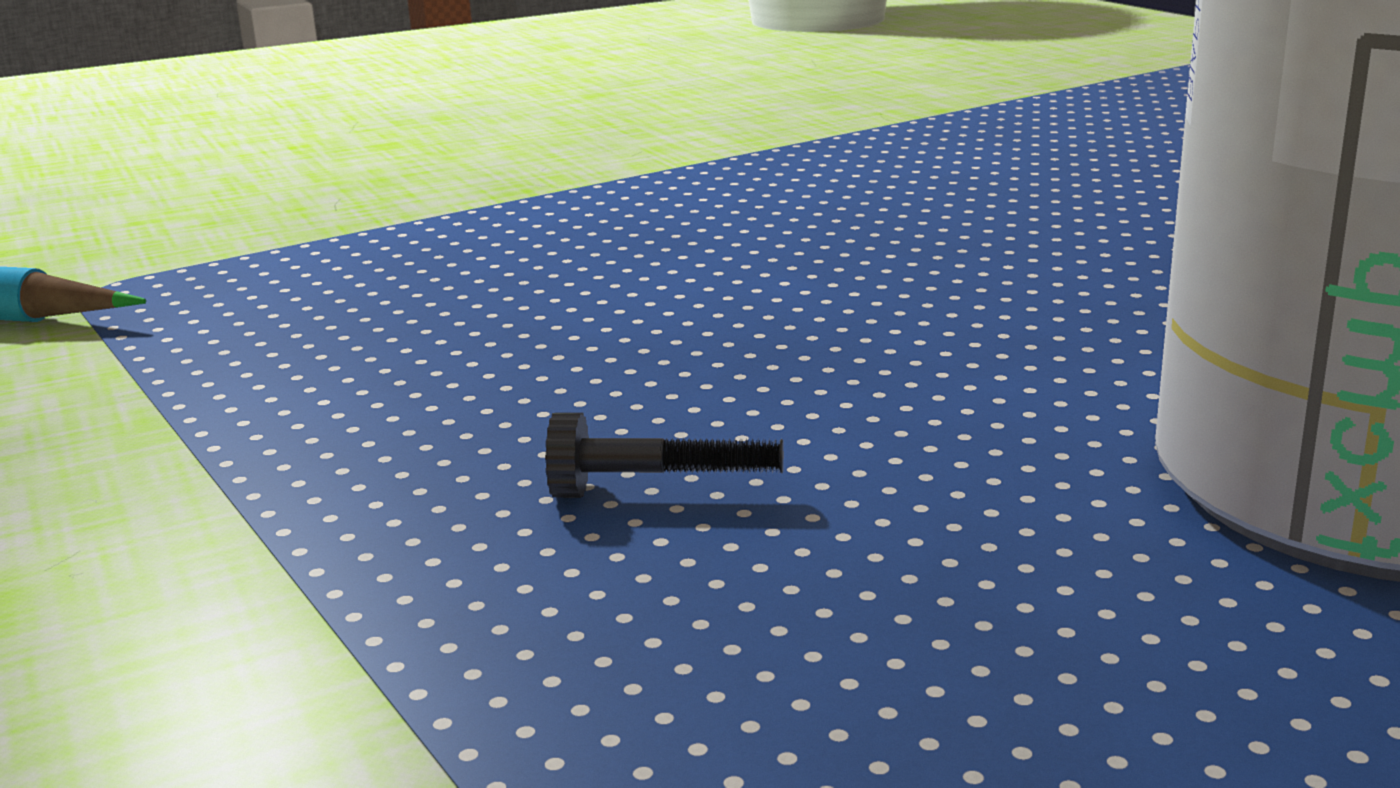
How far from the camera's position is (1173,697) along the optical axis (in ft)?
0.627

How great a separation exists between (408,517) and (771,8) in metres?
0.466

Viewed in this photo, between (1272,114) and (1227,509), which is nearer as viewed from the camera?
(1272,114)

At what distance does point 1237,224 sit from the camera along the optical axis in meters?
0.211

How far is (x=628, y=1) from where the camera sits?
3.676 metres

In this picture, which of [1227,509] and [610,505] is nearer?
[1227,509]

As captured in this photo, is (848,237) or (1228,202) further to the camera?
(848,237)

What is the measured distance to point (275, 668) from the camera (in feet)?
0.676

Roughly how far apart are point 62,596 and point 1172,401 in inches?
6.96

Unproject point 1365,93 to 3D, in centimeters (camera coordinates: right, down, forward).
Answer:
(8.6, -3.9, 19.0)

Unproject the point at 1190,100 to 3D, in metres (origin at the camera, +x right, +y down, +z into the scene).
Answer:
(0.075, -0.045, 0.224)

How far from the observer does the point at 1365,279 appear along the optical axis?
19.8 cm

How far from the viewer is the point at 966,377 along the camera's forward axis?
291 millimetres

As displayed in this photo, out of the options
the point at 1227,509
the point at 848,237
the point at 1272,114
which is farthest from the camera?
the point at 848,237

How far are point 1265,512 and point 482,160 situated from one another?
1.002 ft

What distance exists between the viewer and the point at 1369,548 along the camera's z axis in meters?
0.211

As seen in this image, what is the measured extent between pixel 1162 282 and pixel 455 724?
8.32 inches

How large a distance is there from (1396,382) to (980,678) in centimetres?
7.0

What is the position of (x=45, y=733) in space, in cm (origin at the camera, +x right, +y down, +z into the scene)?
(-8.6, 4.5, 19.4)

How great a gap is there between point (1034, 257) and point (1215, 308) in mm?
139

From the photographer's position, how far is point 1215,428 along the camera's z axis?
0.224m

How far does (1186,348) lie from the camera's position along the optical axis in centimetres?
22.9

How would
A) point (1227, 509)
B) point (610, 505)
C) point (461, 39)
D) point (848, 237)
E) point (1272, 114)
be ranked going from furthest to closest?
point (461, 39) → point (848, 237) → point (610, 505) → point (1227, 509) → point (1272, 114)
